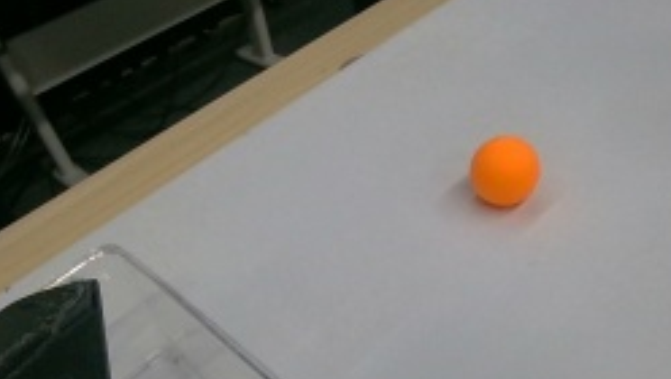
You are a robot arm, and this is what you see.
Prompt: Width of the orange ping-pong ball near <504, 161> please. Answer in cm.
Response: 4.0 cm

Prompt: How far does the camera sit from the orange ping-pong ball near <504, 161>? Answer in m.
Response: 0.333 m

